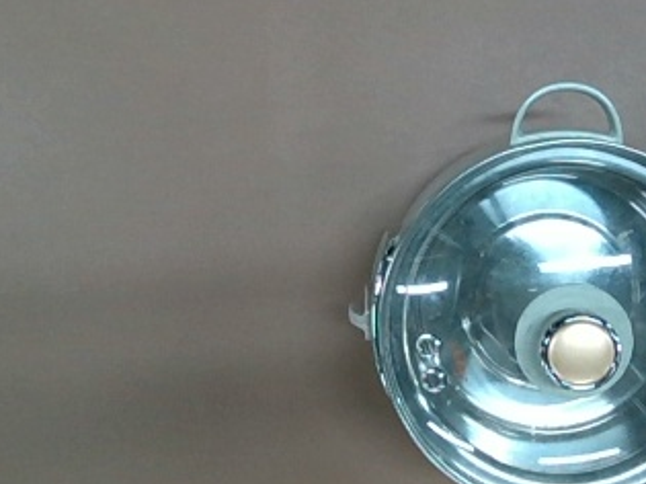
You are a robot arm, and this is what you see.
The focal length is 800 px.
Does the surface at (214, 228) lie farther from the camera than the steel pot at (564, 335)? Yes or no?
Yes

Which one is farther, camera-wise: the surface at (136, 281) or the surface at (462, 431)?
The surface at (136, 281)

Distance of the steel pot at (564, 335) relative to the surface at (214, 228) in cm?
31.4 centimeters

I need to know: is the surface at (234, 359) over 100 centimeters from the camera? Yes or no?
No

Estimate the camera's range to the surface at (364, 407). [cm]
64.6 centimeters

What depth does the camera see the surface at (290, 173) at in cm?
63.7 centimeters

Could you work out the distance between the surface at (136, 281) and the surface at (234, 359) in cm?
10.0 centimeters

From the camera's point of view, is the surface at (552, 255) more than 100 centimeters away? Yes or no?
No

